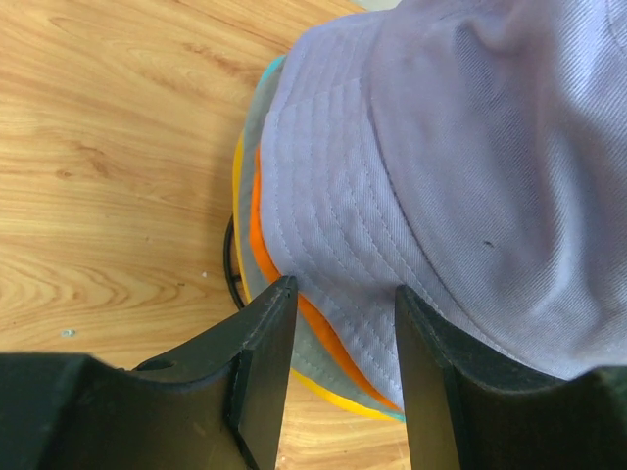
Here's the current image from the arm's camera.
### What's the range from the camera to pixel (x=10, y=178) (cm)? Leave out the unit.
25.2

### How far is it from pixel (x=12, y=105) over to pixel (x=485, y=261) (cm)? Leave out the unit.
28.0

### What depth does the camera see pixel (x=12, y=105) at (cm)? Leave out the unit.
26.2

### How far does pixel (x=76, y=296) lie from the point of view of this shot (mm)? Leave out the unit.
252

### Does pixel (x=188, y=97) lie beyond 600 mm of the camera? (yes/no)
no

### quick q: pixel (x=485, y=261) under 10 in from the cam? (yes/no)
yes

